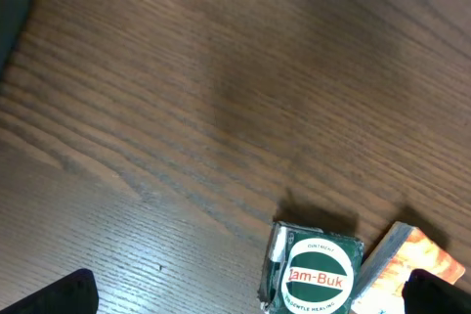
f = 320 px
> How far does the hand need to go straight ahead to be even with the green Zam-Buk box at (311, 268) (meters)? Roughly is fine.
0.09 meters.
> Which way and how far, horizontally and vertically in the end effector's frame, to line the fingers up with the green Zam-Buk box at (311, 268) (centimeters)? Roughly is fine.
Move the gripper 4 centimeters right and 8 centimeters down.
